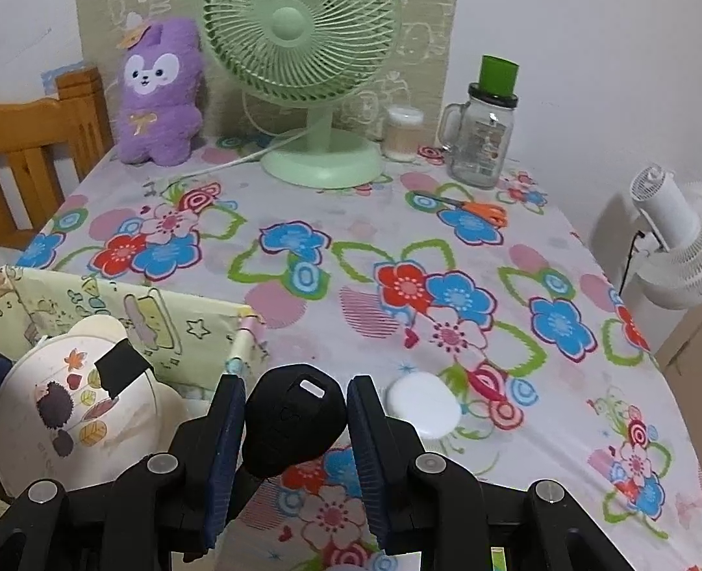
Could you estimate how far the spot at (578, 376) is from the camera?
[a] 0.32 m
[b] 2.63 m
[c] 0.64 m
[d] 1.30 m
[a]
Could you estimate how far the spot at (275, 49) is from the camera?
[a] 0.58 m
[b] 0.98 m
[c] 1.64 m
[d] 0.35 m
[d]
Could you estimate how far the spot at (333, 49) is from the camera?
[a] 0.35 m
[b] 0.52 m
[a]
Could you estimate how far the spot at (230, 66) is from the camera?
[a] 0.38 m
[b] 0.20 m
[a]
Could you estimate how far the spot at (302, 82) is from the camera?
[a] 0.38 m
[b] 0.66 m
[a]
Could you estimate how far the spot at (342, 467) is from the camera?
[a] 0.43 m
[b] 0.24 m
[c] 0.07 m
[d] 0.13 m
[b]
